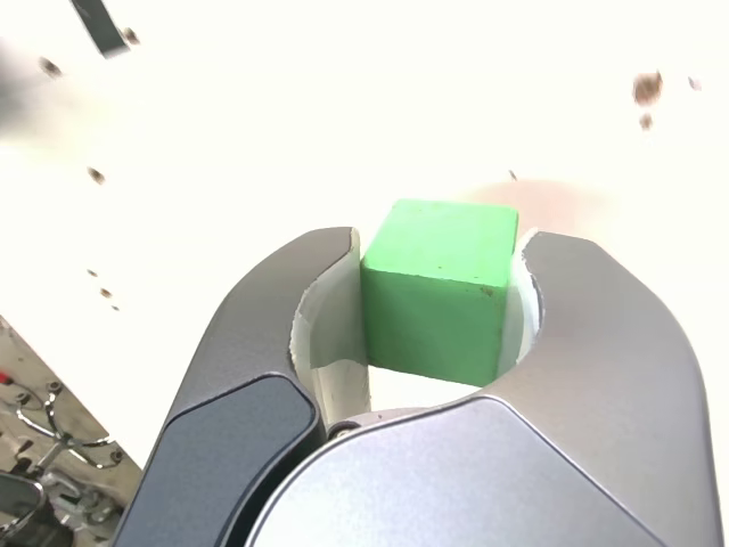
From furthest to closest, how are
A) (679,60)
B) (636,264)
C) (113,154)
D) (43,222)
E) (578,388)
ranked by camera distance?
(43,222), (113,154), (636,264), (679,60), (578,388)

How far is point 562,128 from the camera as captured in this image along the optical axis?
0.207m

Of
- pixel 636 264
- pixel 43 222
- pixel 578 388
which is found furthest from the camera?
pixel 43 222

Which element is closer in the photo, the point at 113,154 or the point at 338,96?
the point at 338,96

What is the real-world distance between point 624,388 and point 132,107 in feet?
0.935

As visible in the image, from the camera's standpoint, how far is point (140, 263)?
340mm

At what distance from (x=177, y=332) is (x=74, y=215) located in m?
0.121

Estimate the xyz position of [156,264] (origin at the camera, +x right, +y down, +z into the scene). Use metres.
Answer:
(-0.155, -0.007, 0.336)

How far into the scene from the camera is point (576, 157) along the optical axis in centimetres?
21.3

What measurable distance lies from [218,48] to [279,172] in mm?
71

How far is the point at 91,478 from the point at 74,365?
9.227 ft

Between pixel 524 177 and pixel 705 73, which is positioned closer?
pixel 705 73

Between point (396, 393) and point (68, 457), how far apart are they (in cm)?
291.5

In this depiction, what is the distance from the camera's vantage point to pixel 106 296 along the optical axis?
37.6 centimetres

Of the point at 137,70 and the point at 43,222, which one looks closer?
the point at 137,70

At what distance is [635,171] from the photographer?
210 millimetres

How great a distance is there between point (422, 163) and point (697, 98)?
0.121 meters

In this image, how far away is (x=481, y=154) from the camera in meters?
0.224

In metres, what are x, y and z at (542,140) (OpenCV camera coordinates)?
(0.087, -0.064, 0.212)

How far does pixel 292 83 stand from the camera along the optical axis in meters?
0.227

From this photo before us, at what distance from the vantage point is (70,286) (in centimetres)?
38.0

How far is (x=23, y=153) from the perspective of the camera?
0.302 metres

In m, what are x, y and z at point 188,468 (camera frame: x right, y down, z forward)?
(-0.024, 0.028, 0.062)
